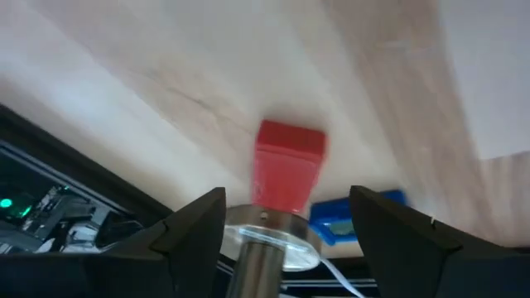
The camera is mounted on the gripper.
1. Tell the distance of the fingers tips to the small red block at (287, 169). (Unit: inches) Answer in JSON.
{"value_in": 1.4}
